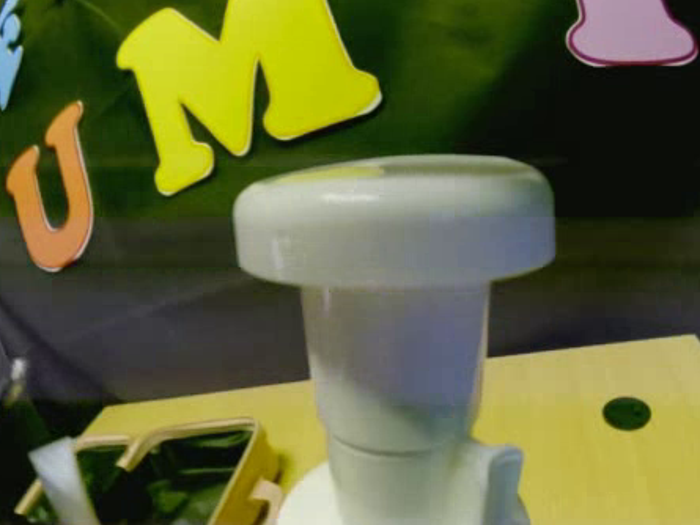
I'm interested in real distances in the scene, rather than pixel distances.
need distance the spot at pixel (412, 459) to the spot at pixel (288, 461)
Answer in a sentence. The distance from the spot at pixel (412, 459) to the spot at pixel (288, 461) is 57.4 cm.
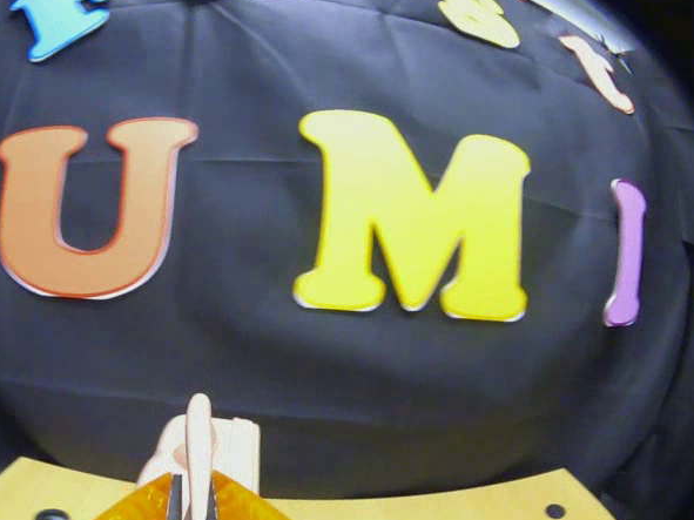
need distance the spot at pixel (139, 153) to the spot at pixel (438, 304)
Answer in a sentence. The distance from the spot at pixel (139, 153) to the spot at pixel (438, 304) is 42.3 cm.
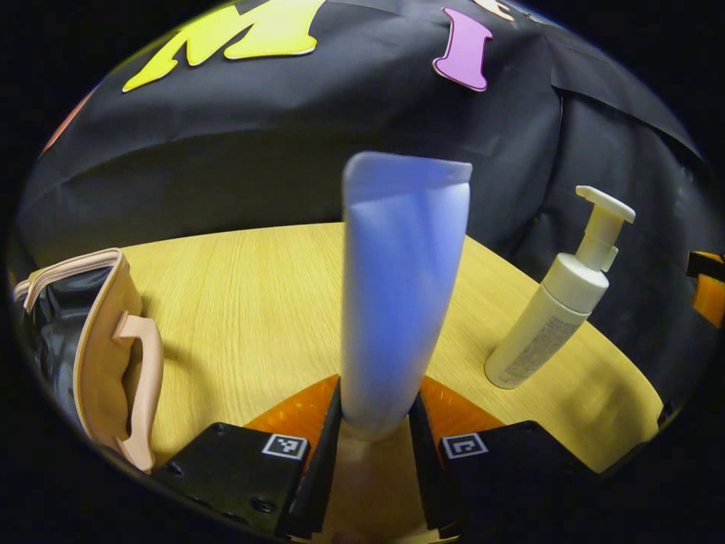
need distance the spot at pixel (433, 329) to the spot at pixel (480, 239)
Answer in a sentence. The distance from the spot at pixel (433, 329) to the spot at pixel (480, 239) is 55.9 cm.
